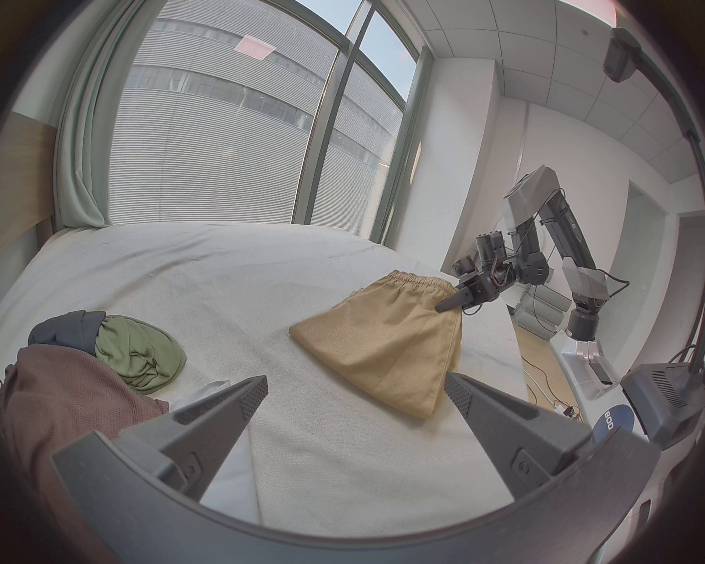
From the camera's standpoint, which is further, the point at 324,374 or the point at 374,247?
the point at 374,247

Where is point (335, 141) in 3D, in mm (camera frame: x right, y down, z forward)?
(-140, -1159, 1345)

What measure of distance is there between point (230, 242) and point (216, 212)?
590 mm

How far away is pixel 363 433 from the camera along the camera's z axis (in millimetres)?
189

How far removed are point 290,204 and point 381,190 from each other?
110.8cm

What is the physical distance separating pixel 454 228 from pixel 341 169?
1289 mm

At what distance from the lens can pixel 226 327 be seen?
0.908 feet

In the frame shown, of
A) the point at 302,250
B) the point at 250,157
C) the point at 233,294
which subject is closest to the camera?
the point at 233,294

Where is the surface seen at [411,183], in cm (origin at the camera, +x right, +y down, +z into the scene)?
(68.6, -113.6, 199.2)

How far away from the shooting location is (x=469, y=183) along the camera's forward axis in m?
1.64

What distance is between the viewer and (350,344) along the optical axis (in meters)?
0.28

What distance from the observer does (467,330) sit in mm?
490

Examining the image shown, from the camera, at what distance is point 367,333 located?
0.30 m

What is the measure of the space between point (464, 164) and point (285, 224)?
73.99 inches

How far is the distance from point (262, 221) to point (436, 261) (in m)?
1.76

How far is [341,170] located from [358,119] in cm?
51.2

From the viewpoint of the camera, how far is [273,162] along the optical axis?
114.7 centimetres

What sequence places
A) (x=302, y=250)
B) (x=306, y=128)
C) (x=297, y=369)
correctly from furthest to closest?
(x=306, y=128)
(x=302, y=250)
(x=297, y=369)

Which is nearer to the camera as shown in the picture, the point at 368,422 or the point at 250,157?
the point at 368,422

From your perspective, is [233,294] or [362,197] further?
[362,197]

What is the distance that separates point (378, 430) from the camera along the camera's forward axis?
0.643 feet

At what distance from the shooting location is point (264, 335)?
29.0cm

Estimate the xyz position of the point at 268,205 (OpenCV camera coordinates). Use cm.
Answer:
(-61.4, -56.2, 127.6)
